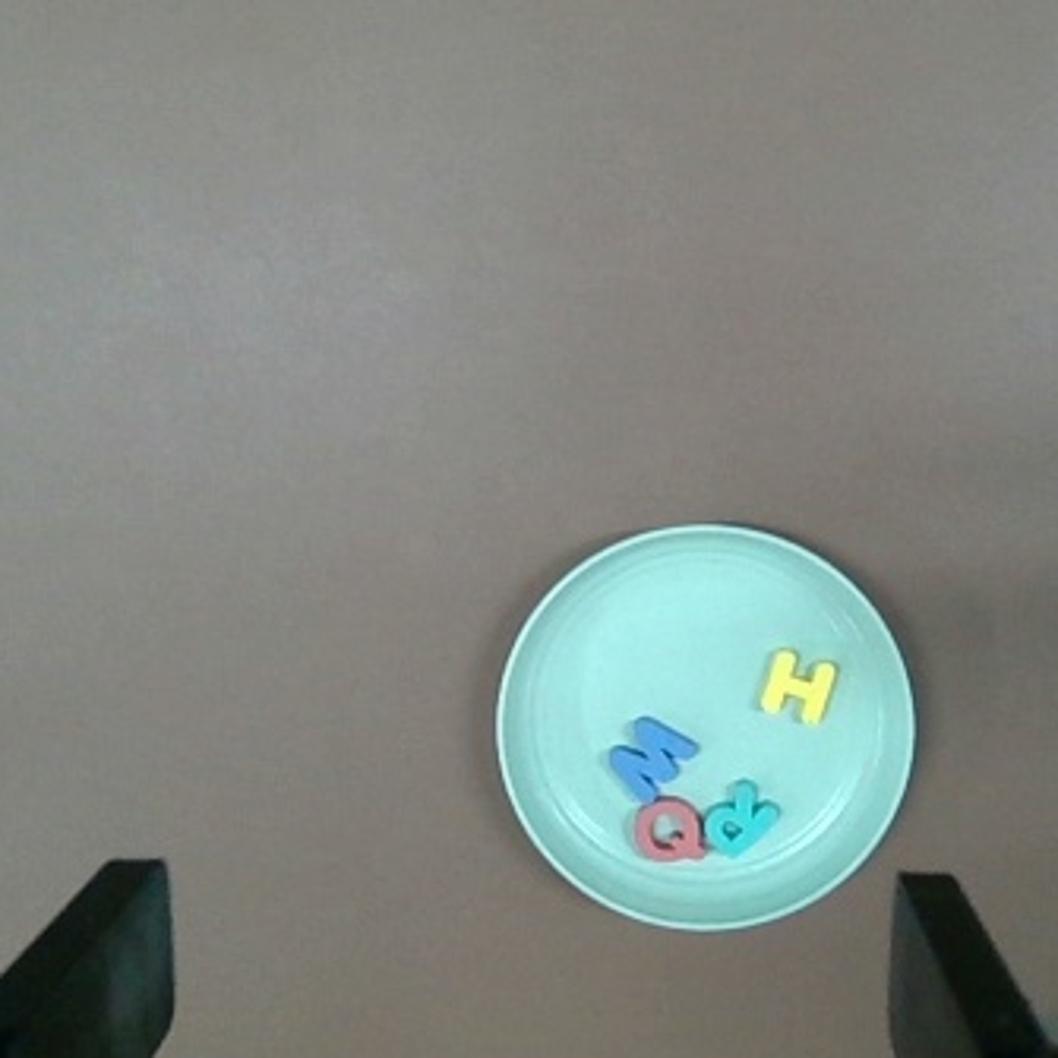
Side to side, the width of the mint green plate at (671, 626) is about 0.199 m.
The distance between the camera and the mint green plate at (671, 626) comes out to 0.606 m.
